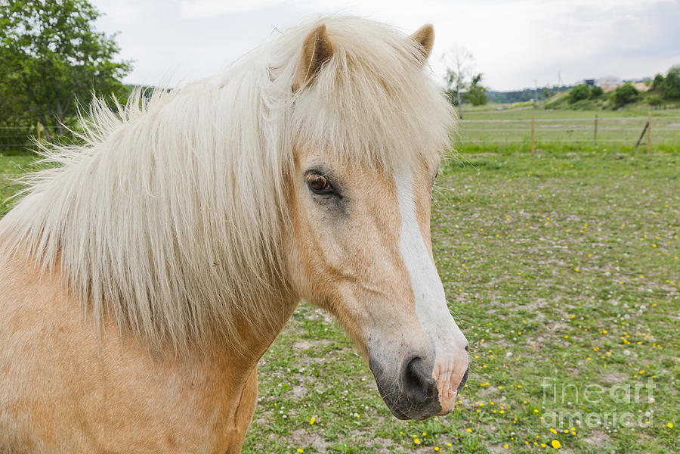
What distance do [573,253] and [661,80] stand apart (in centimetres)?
4760

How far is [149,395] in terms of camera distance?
5.14ft

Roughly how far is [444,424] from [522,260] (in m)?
4.14

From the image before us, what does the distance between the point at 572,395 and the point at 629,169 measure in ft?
39.1

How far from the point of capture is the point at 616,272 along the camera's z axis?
6.50 metres

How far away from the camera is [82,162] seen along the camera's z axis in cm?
181

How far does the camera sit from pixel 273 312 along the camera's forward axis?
1.81 meters

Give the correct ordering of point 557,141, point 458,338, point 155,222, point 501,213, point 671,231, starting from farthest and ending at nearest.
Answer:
point 557,141 > point 501,213 > point 671,231 > point 155,222 > point 458,338

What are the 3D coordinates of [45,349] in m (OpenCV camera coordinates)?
(-1.03, 0.43, 1.54)

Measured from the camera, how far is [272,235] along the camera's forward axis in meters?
1.63

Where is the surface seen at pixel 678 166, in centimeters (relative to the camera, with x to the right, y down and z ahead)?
(1018, -181, 1323)

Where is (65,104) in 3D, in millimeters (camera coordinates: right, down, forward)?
(-11787, -5237, 18859)

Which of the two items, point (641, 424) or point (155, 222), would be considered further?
point (641, 424)

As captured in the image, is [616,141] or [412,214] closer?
[412,214]

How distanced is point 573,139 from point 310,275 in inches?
856

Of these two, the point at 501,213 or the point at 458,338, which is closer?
the point at 458,338

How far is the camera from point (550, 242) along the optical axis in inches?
308

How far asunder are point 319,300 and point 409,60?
3.21 ft

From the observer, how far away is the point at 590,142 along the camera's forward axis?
55.8ft

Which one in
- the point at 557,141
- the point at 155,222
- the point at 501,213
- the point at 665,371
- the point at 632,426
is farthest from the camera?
the point at 557,141

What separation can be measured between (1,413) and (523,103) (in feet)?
247

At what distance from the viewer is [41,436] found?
1539mm

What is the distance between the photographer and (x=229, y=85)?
170cm
